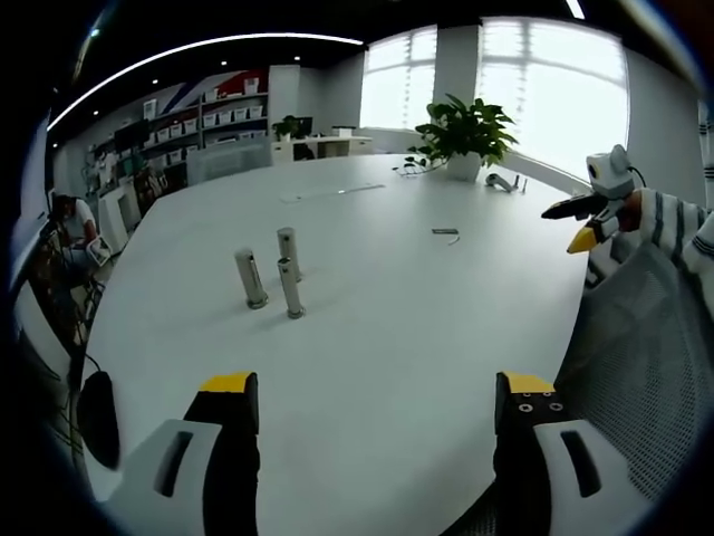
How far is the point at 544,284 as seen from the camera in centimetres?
29.7

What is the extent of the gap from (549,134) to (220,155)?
103.93 inches

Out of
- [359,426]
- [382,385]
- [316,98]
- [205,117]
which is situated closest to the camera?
[359,426]

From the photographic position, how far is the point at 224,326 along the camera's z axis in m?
0.205

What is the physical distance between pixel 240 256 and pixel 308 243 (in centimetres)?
15.5

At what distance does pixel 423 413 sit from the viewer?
0.501 ft

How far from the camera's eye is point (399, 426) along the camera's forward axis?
0.474 ft

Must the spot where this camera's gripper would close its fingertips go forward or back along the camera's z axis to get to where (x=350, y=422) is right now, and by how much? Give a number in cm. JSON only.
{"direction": "forward", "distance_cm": 3.0}

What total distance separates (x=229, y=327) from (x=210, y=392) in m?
0.152

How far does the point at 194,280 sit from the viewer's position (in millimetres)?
258

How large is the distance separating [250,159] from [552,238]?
3.923 feet

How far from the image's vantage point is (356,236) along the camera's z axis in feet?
1.238

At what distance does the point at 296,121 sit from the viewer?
2.688 meters

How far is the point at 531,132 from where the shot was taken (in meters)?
1.648

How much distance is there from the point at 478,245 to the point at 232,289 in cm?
38.5

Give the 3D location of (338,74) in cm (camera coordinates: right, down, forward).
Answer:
(-71.0, -407.1, 353.1)

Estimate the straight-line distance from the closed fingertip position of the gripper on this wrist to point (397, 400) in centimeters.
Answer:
6.3

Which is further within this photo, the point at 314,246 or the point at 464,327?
the point at 314,246

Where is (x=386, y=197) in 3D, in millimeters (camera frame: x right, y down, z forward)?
(33, -188, 565)

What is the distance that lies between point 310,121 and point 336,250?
364.5cm

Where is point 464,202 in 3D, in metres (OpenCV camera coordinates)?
(0.250, -0.191, 0.591)

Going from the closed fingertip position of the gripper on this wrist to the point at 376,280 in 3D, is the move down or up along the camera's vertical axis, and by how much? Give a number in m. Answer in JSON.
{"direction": "up", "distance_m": 0.049}

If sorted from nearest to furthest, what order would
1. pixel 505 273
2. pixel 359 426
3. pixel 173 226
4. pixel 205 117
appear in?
pixel 359 426 → pixel 505 273 → pixel 173 226 → pixel 205 117

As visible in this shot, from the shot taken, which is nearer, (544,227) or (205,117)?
(544,227)

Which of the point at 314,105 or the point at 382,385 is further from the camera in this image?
the point at 314,105

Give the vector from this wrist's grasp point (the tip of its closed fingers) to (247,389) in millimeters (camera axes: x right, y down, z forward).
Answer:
(-58, -8, -33)

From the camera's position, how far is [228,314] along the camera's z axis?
0.219 meters
